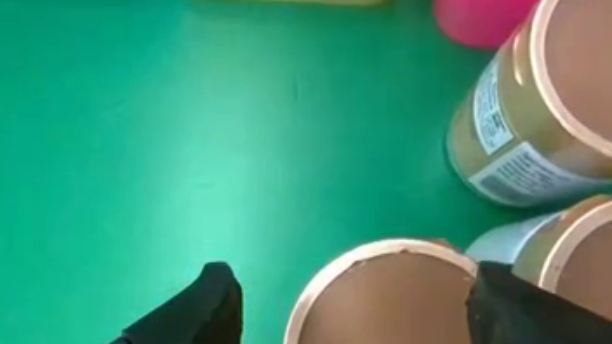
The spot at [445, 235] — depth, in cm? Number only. 25.3
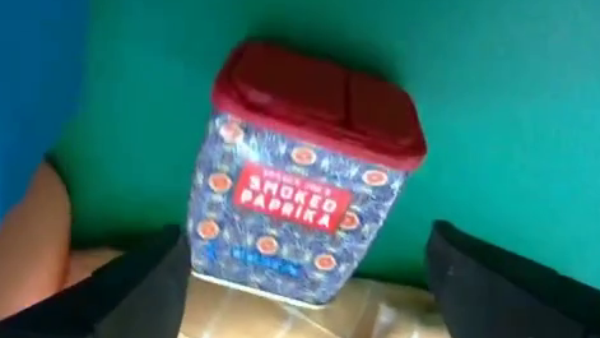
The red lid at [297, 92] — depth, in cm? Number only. 12.1
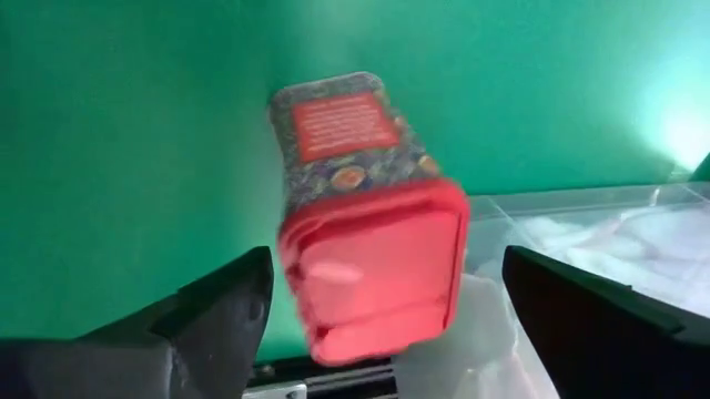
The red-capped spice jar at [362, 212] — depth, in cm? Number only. 7.5
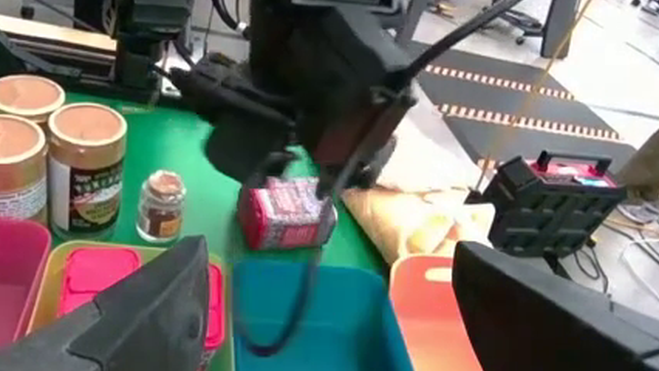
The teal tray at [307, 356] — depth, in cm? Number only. 41.6
